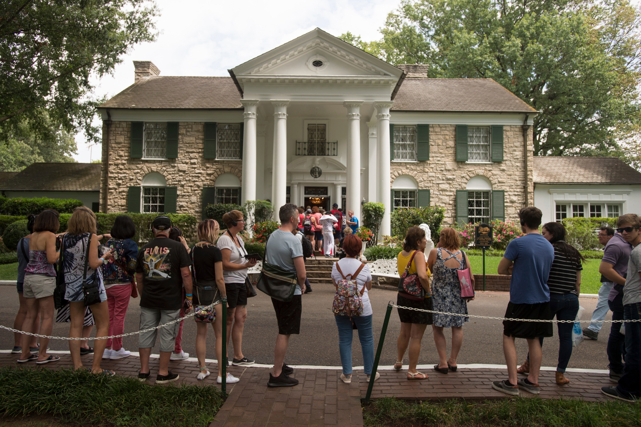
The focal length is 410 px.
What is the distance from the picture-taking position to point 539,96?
27.9 metres

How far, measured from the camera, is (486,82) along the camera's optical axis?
22562 millimetres

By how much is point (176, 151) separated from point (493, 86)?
54.6 ft

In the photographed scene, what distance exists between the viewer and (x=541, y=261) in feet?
14.1

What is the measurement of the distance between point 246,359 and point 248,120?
13.2 meters

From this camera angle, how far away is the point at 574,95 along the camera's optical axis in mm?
25562

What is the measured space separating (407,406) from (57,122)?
2647 cm

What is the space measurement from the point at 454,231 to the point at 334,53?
44.4ft

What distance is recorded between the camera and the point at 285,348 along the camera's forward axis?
434 cm

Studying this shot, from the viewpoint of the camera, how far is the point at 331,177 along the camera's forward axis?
19.2 metres

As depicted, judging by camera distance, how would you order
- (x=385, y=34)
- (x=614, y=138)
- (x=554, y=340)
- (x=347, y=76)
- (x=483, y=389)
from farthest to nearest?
(x=385, y=34), (x=614, y=138), (x=347, y=76), (x=554, y=340), (x=483, y=389)

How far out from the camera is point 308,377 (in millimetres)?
4648

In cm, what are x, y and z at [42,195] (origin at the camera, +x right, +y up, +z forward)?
(-1503, 96, 2238)

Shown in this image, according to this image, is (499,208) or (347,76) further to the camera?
(499,208)

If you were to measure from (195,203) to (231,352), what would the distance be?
49.2 ft

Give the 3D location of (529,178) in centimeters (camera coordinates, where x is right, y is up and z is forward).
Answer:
(981, 164, 1948)

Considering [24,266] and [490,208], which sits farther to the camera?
[490,208]

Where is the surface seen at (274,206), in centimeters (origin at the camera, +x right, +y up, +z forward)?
(-183, 28, 1664)

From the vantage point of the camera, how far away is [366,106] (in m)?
17.6

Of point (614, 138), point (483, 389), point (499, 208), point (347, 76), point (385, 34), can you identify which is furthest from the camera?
point (385, 34)

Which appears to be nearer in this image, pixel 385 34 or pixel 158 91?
pixel 158 91

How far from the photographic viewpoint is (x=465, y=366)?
5.04 m

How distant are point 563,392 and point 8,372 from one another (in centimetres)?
584
